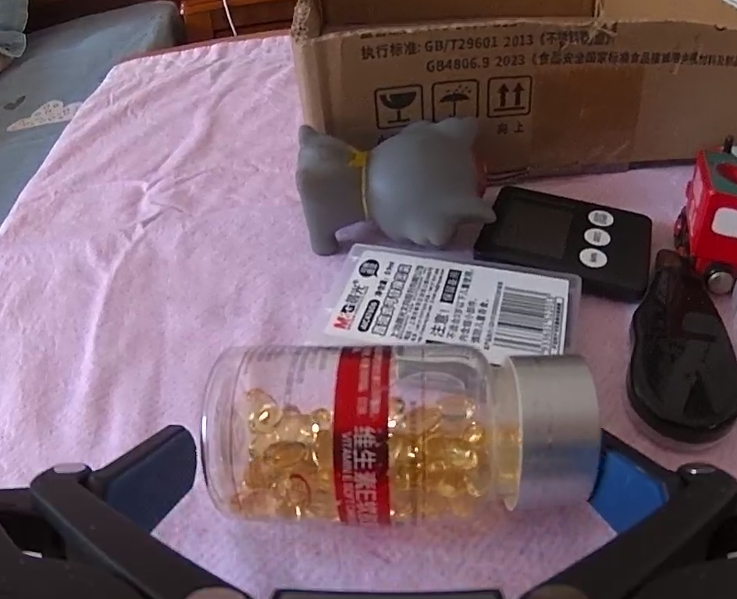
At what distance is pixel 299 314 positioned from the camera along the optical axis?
213 millimetres

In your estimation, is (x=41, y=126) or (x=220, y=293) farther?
(x=41, y=126)

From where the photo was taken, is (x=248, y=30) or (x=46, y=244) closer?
(x=46, y=244)

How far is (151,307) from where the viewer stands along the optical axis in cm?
22.2

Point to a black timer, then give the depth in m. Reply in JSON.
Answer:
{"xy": [565, 237], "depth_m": 0.222}

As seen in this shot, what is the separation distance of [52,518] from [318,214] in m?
0.159

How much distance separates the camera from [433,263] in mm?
213

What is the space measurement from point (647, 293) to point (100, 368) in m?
0.201

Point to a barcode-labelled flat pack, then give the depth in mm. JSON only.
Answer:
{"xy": [460, 307], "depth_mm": 195}

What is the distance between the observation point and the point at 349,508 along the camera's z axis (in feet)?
0.419

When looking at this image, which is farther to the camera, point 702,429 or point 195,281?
point 195,281

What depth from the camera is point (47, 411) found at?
18.4 cm

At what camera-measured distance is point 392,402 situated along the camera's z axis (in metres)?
0.127

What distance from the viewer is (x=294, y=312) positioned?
214 millimetres

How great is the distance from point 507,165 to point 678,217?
85 mm

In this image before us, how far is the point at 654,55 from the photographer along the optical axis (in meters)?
0.226

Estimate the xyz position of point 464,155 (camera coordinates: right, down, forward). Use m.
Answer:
(0.037, -0.056, 0.219)

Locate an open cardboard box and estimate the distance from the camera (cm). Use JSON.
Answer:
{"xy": [534, 80], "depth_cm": 23.2}

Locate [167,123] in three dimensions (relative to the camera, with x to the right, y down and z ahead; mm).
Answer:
(-129, -111, 345)

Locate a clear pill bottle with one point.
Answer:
[393,433]

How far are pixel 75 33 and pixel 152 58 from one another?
59.7 cm
